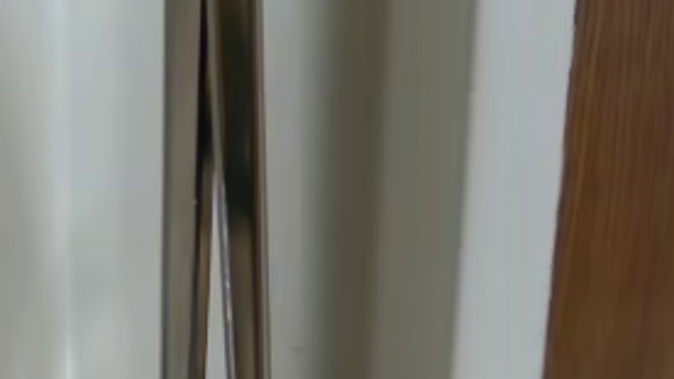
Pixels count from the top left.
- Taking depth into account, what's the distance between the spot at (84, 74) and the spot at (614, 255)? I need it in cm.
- It comes to 12.8 cm.
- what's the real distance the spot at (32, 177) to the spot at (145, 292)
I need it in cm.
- Roughly 3.7 cm in a straight line.
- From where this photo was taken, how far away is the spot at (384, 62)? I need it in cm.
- The depth is 16.9 cm.
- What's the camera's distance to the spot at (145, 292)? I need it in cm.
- 18.2 cm.
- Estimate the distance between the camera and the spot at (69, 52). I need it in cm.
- I'd say 17.6 cm.
